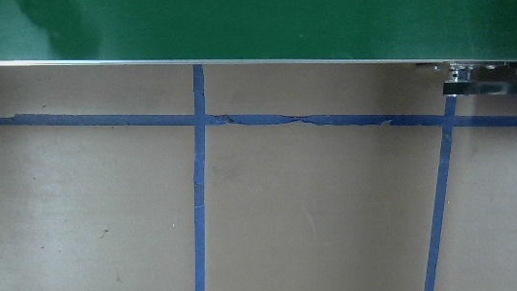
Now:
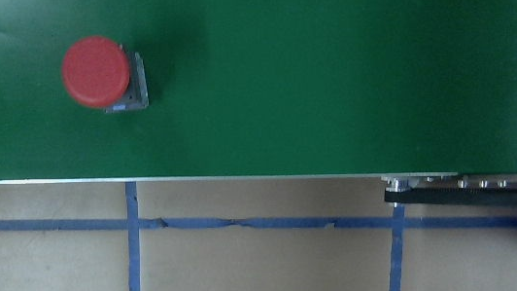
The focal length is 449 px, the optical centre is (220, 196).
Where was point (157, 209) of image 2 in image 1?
[224, 106]
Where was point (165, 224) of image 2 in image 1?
[231, 120]
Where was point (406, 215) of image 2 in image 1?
[456, 114]
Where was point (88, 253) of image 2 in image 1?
[156, 148]
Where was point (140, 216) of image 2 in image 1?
[207, 112]
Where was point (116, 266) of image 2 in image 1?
[181, 160]
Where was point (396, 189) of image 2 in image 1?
[457, 80]
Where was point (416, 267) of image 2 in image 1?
[462, 163]
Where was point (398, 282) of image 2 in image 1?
[446, 177]
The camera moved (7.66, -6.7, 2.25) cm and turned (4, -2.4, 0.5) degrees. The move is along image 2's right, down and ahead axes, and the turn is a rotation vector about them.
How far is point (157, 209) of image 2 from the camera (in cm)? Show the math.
In image 1: (224, 106)
Lens distortion: small
With the camera's turn undone = (224, 106) rotated by (-4, 2.4, -0.5) degrees = (242, 138)
Parallax in x = 242 - 157 = 85 px
Pixels from centre = 242 - 220 = 22 px
Depth = (focal length * move right - pixels from centre * move ahead) / parallax = (449 * 7.66 - 22 * 2.25) / 85 = (3439.34 - 49.5) / 85 = 3389.84 / 85 = 39.9 cm
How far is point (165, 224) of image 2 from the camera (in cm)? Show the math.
In image 1: (231, 120)
Lens distortion: small
With the camera's turn undone = (231, 120) rotated by (-4, 2.4, -0.5) degrees = (249, 152)
Parallax in x = 249 - 165 = 84 px
Pixels from centre = 249 - 220 = 29 px
Depth = (focal length * move right - pixels from centre * move ahead) / parallax = (449 * 7.66 - 29 * 2.25) / 84 = (3439.34 - 65.25) / 84 = 3374.09 / 84 = 40.2 cm
